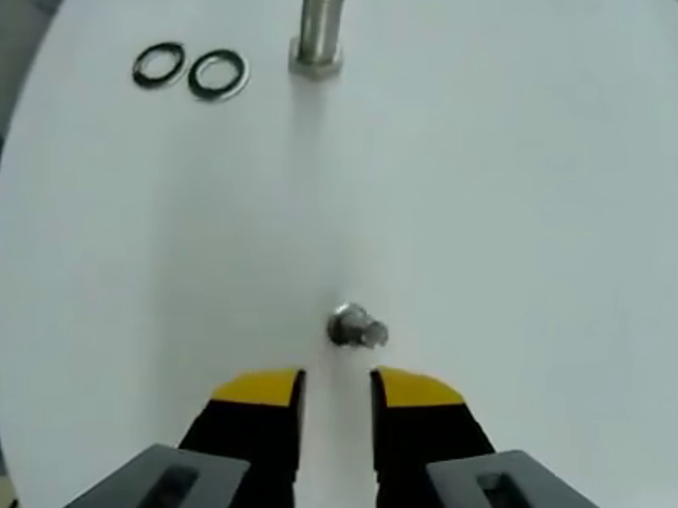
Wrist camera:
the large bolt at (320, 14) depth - 13.7 cm
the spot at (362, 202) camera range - 17.3 cm
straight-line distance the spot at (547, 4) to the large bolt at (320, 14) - 25.2 cm
